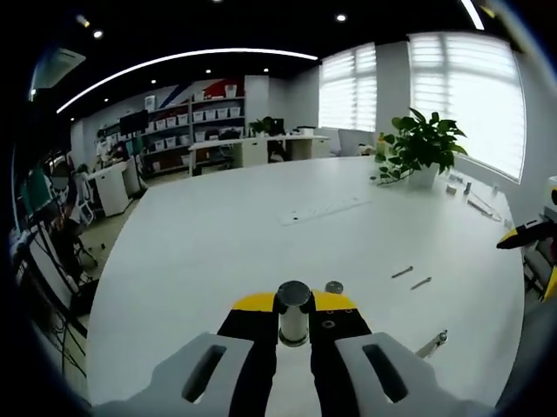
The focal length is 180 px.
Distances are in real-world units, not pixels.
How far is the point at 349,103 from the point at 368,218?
3.491 m

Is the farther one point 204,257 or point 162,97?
point 162,97

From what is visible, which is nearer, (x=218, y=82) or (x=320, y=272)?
(x=320, y=272)

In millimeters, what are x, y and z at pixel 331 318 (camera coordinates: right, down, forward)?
(19, 49, 74)

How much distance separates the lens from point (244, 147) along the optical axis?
8.777 ft

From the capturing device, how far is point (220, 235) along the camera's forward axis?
0.380m

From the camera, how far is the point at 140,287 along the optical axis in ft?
0.738

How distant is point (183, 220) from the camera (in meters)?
0.437

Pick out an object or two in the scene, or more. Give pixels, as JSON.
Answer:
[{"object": "fitted pin", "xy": [432, 344]}]

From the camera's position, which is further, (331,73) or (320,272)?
(331,73)

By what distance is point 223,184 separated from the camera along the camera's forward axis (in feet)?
2.274

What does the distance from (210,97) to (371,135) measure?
4.695 metres

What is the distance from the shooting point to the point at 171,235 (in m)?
0.371

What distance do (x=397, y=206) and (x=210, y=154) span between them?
5012 mm

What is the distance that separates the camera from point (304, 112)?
4470 mm

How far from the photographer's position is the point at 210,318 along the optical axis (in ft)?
0.665

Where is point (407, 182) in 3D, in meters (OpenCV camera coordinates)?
(0.557, -0.140, 0.739)

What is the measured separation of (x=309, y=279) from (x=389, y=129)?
2.913 meters
